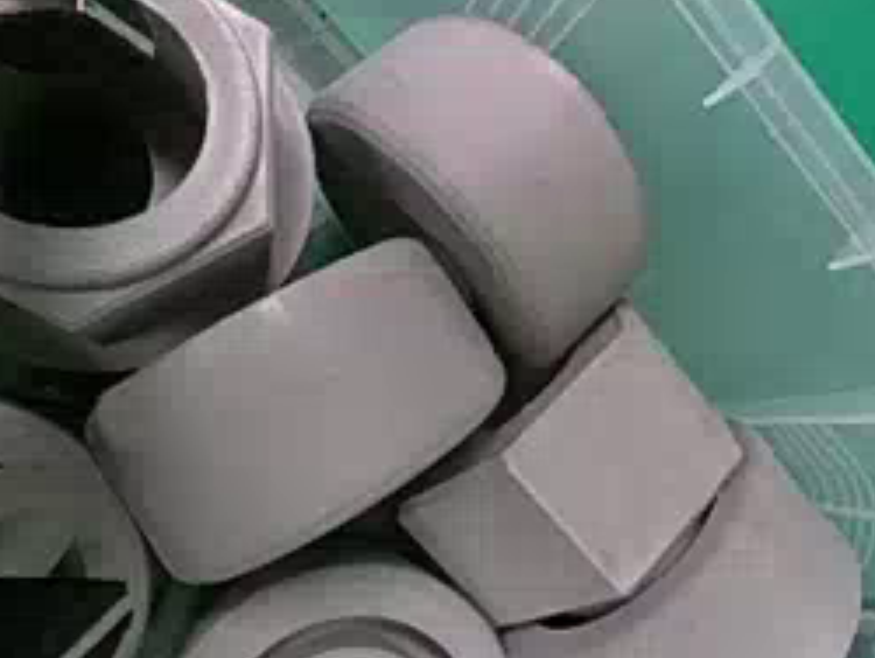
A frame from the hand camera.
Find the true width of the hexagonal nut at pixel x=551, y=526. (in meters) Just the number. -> 0.050
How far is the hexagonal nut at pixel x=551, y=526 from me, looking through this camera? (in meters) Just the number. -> 0.187
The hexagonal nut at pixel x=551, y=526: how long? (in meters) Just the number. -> 0.084
